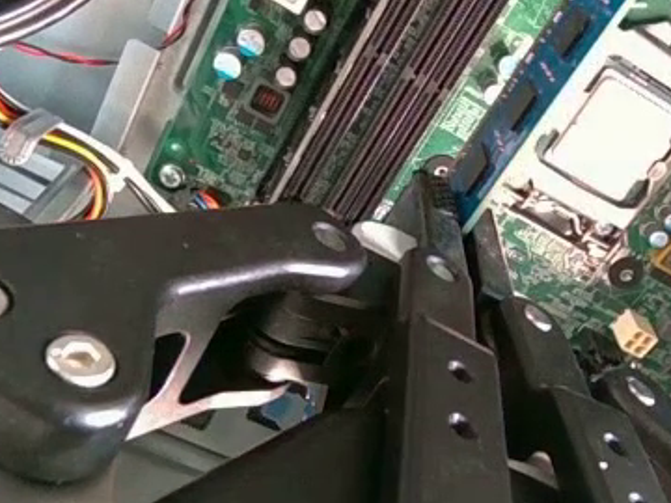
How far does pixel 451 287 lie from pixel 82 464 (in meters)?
0.067

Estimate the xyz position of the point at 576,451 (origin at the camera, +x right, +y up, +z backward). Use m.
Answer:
(0.030, -0.025, -0.089)

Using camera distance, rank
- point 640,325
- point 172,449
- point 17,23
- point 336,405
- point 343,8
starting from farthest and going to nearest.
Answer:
point 172,449 > point 640,325 > point 343,8 > point 17,23 > point 336,405

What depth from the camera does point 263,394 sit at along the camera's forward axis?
0.112 metres

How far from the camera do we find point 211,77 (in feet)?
0.729

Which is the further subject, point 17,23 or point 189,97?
point 189,97

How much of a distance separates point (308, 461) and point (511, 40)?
6.44 inches

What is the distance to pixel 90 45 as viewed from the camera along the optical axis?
23.3cm

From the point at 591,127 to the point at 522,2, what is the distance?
42 mm

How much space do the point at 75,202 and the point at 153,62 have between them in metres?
0.049

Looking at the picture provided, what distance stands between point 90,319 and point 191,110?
0.156m

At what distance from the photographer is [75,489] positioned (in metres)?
0.074

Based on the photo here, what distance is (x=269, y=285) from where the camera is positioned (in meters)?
0.105

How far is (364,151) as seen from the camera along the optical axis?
0.224 m

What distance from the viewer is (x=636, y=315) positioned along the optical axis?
25.2cm

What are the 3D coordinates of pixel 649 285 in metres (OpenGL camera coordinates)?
(0.108, -0.012, -0.247)

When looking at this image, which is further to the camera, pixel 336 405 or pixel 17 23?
pixel 17 23

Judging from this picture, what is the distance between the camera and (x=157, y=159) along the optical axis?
0.236 metres

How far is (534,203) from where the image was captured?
0.232 meters

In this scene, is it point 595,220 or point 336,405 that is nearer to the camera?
point 336,405

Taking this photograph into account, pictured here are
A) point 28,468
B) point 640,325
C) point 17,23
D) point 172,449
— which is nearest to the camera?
point 28,468

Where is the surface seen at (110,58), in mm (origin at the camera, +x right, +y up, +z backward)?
(-69, 59, -234)

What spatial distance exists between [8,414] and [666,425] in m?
0.091
